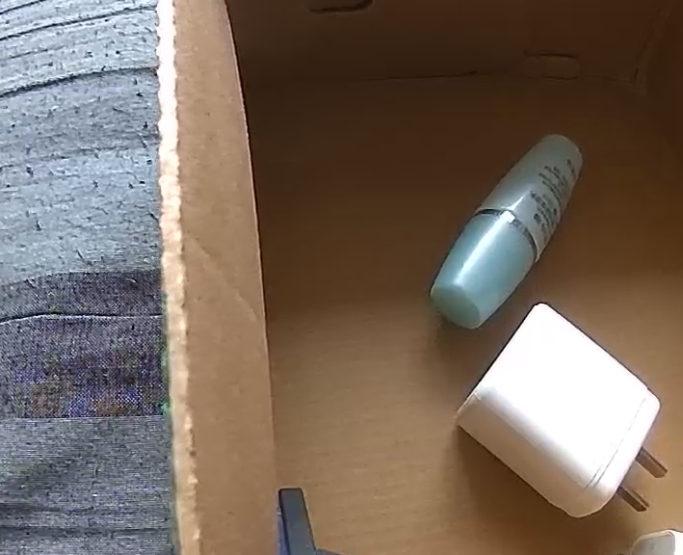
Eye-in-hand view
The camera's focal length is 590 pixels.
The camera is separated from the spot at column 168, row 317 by 7.1 centimeters.
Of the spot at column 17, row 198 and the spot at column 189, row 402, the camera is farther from the spot at column 17, row 198.
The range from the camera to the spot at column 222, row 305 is 8.7 centimeters.
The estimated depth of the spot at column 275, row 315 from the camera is 19.2 centimeters.
